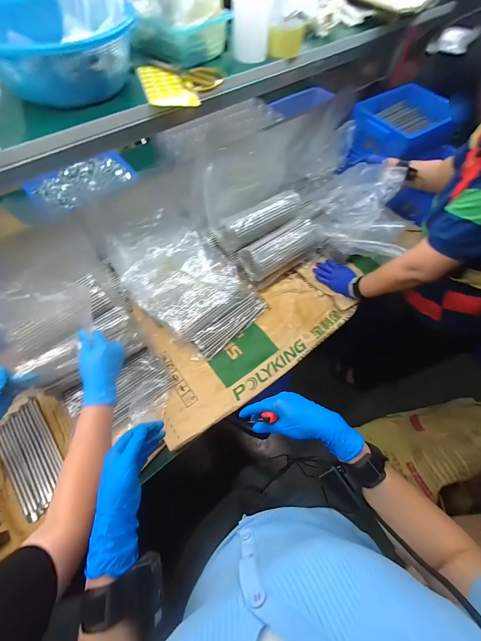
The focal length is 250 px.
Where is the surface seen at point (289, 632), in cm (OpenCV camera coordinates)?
(3.5, 22.3, 17.7)

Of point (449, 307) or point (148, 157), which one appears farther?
point (148, 157)

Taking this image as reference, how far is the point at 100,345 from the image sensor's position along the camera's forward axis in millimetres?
485

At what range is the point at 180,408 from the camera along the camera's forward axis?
638 millimetres

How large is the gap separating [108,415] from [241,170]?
71.9 centimetres

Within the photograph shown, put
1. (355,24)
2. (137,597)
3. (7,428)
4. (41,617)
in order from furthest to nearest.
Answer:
(355,24) → (7,428) → (41,617) → (137,597)

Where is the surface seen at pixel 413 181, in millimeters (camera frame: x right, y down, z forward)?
(566, -456, 810)

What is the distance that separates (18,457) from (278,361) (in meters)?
0.678

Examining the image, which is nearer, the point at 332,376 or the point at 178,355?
the point at 178,355

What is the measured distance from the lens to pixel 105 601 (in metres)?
0.280

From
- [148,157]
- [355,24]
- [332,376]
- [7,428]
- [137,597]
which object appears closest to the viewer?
[137,597]

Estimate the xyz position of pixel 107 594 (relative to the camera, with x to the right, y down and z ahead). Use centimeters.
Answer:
(-15.2, 31.3, 28.3)

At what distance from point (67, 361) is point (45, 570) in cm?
35.2

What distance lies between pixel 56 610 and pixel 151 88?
0.858 meters

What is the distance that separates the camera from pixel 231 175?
725 millimetres

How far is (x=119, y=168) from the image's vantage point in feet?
3.345

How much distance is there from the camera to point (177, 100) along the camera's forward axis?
1.552 feet

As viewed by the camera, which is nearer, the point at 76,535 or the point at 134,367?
the point at 76,535

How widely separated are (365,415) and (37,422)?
1396 mm

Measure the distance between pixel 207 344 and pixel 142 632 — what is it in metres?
0.509

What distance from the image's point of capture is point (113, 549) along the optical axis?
0.305m

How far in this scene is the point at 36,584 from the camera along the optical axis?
0.317 meters

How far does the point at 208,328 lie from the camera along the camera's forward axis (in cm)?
70.9
